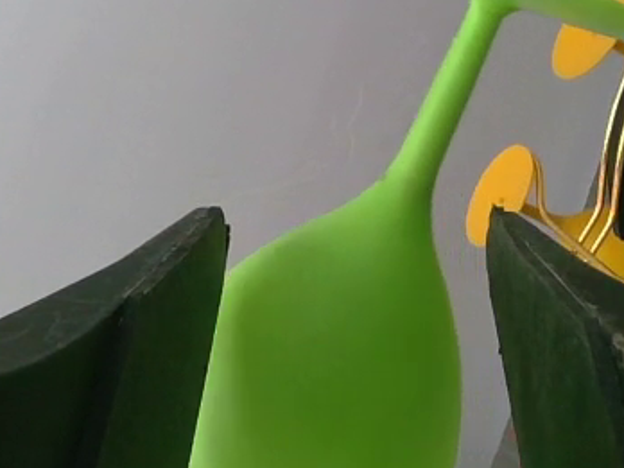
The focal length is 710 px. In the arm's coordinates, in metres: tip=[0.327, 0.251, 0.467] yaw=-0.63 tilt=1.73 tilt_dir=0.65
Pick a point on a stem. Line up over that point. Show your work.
Stem: pixel (416, 164)
Going straight down, the gripper lands at: (354, 225)
Gap right in the picture ≈ 0.015 m
Gap up in the picture ≈ 0.008 m
Picture right, in the arm's axes = (cos(yaw), sin(yaw)) = (cos(-0.63), sin(-0.63)) = (0.808, -0.589)
Picture up, in the arm's axes = (-sin(yaw), cos(yaw)) = (0.589, 0.808)
Move = gap right · picture right + gap up · picture up = 0.015 · (0.808, -0.589) + 0.008 · (0.589, 0.808) = (0.017, -0.002) m
New position = tip + move = (0.327, 0.251) + (0.017, -0.002) = (0.344, 0.249) m
Distance to move = √(0.017² + (-0.002)²) = 0.017 m
Lined up to begin with (within 0.02 m)? 0.017 < 0.02, so yes
